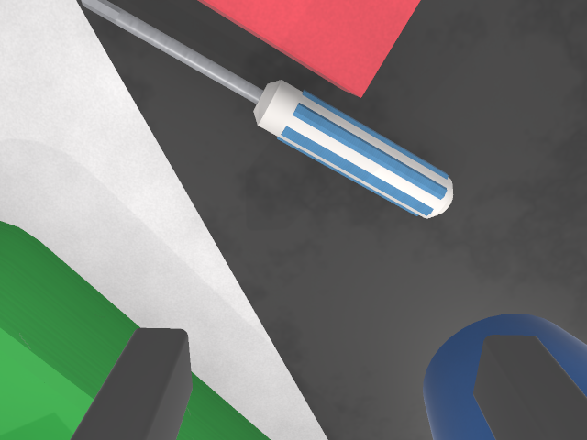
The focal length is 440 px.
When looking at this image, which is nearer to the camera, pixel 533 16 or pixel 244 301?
pixel 533 16

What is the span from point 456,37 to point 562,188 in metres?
0.065

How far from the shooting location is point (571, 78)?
137mm

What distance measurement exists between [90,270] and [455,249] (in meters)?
0.130

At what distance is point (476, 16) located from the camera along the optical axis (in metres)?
0.130

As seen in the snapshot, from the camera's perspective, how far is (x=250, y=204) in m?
0.147

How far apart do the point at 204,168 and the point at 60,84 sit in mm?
49

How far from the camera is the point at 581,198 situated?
152 millimetres

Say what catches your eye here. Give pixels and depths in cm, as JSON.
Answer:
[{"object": "screwdriver", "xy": [314, 127], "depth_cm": 12.4}]

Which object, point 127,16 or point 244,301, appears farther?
point 244,301

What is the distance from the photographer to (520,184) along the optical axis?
0.488 ft

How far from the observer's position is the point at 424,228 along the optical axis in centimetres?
15.3

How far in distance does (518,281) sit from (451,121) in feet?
0.220

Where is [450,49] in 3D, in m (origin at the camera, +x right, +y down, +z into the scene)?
(0.048, -0.052, 0.133)

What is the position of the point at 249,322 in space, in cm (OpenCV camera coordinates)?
(-1.7, 3.8, 16.4)

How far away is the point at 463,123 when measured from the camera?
0.141 metres

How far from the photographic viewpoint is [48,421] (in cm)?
17.2

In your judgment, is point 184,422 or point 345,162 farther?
point 184,422
